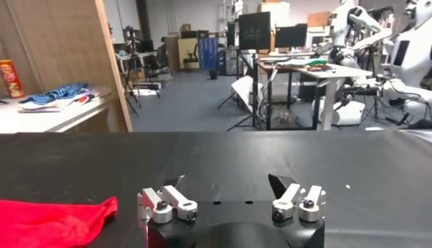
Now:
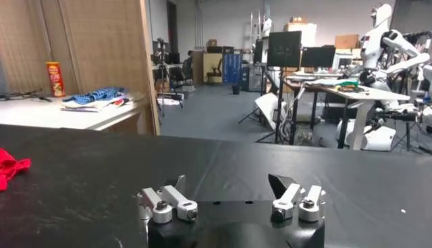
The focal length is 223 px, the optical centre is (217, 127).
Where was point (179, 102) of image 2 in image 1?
[156, 92]
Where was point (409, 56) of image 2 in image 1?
[374, 32]
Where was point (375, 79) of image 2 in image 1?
[344, 56]
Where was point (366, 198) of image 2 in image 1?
[317, 178]
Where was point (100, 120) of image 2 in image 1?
[62, 120]
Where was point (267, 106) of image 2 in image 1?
[244, 90]
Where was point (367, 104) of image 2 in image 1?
[334, 82]
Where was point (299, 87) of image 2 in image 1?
[271, 69]
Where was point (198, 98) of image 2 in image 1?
[175, 86]
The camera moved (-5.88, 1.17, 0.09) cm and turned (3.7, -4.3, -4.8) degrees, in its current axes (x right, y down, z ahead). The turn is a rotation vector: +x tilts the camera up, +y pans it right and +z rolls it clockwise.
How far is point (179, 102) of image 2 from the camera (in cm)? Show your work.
Same point in image 1: (156, 92)
Lens distortion: small
Corrected for the turn = (156, 92) rotated by (-3.7, 4.3, 4.8) degrees = (177, 103)
Shift in x = 177 - 179 = -2 px, too small to triangulate
Depth by eye: about 477.9 cm
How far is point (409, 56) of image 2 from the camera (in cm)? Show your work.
Same point in image 1: (374, 32)
Lens distortion: small
Corrected for the turn = (374, 32) rotated by (-3.7, 4.3, 4.8) degrees = (403, 58)
Shift in x = 403 - 409 = -6 px, too small to triangulate
Depth by eye: about 221.2 cm
